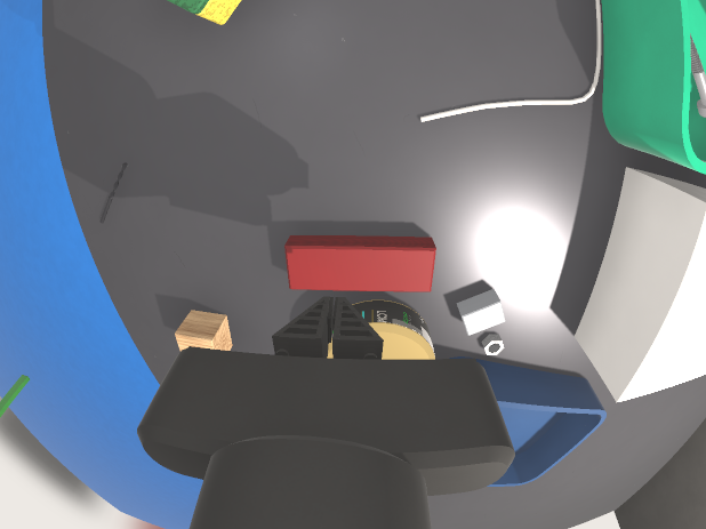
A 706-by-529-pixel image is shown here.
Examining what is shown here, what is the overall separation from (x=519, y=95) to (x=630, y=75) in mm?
78

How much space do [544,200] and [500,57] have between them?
99mm

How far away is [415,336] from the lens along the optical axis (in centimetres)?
21.0

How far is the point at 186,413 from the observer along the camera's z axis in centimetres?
8.8

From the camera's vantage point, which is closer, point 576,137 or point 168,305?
point 576,137

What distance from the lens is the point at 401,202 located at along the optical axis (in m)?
0.202

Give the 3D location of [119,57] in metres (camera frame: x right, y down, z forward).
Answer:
(-0.166, -0.146, 0.156)

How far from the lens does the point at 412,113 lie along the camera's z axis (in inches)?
6.90

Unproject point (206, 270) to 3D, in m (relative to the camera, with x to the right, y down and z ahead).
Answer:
(-0.112, 0.004, 0.233)

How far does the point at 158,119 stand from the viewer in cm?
17.9

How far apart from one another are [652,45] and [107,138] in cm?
36.3

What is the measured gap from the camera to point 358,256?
19.9 cm

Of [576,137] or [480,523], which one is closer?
[576,137]

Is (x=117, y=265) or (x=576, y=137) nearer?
(x=576, y=137)

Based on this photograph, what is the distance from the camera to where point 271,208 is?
0.681 feet

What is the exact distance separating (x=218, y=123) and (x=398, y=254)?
14.1cm

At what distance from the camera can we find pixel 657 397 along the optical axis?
304 mm
